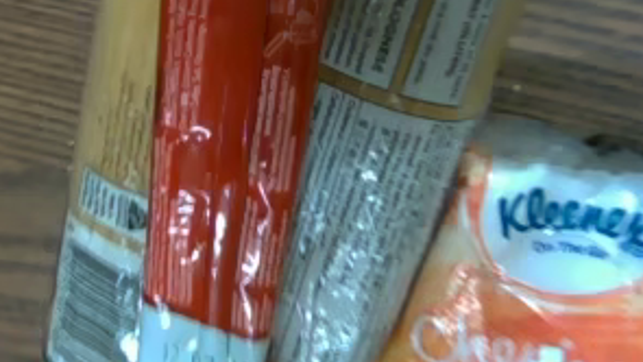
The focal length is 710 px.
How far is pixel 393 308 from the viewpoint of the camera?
0.152 metres

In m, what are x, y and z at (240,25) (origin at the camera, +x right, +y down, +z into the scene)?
(-0.014, -0.026, 0.118)

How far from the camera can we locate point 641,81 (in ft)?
0.508

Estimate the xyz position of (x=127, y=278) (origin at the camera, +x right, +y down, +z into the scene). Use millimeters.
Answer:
(-44, 22, 156)

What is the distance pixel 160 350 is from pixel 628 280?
0.096 meters

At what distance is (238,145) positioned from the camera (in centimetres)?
12.8

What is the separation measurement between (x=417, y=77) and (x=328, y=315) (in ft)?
0.177

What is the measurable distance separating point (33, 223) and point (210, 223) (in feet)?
0.264

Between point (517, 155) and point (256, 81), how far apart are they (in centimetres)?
5.4

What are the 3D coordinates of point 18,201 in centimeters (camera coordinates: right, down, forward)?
(-8.4, 0.6, 18.9)

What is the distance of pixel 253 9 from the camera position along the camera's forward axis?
0.117 metres

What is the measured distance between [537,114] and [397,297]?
0.051 metres

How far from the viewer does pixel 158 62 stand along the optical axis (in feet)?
0.420

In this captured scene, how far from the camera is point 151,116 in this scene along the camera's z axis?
0.141 m

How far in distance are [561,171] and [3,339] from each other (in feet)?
0.542

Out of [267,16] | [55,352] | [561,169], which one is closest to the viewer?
[267,16]

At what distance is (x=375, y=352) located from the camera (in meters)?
0.156

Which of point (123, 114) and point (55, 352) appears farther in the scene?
point (55, 352)

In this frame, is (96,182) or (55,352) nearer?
(96,182)

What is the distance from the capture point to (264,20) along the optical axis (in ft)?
0.386

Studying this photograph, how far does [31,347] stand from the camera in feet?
0.681

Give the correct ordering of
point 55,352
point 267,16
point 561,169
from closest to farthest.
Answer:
point 267,16
point 561,169
point 55,352

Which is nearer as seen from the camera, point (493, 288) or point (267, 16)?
point (267, 16)
